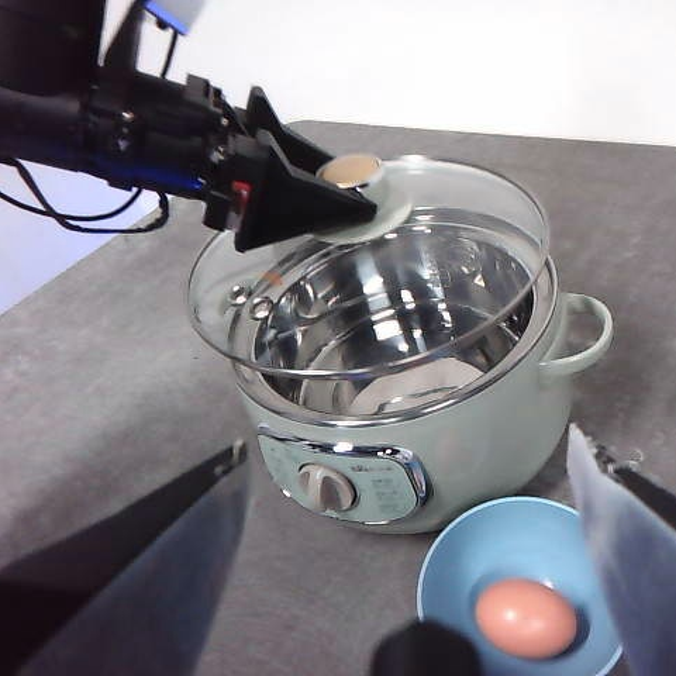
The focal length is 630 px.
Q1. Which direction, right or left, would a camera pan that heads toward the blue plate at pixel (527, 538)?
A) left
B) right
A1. B) right

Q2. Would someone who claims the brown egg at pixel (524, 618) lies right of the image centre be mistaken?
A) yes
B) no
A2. B) no

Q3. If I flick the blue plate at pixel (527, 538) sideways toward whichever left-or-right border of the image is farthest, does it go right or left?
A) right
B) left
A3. B) left

